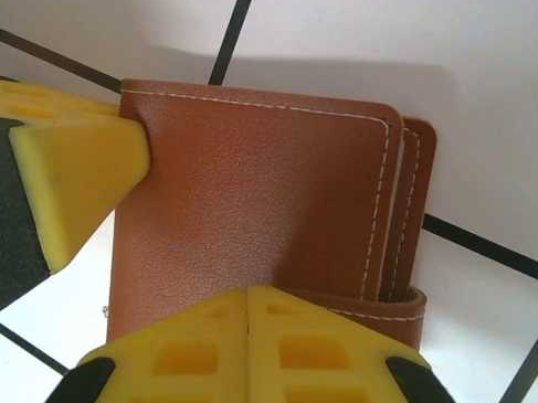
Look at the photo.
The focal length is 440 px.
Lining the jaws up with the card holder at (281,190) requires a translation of one centimetre right and two centimetres up.
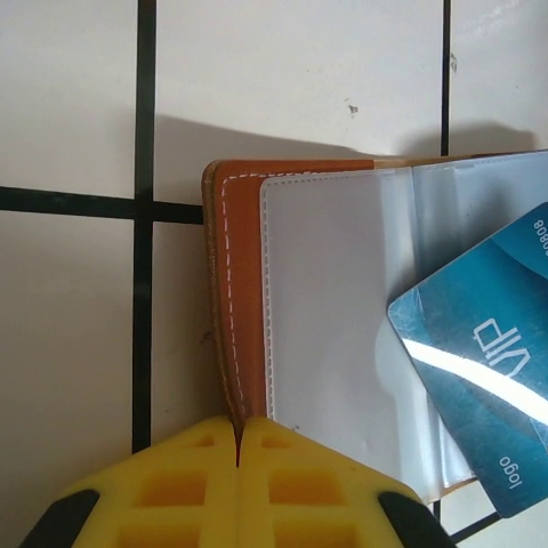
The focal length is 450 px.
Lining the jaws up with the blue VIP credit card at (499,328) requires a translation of seven centimetres right and zero centimetres up.
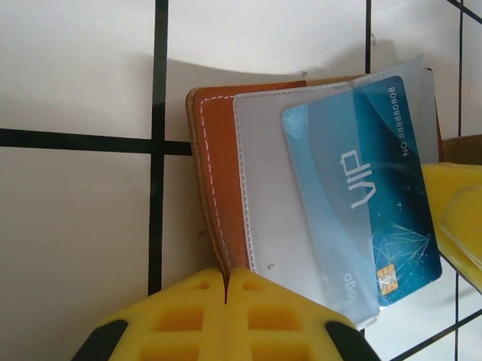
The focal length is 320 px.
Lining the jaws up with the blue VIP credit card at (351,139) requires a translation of four centimetres right and three centimetres up.
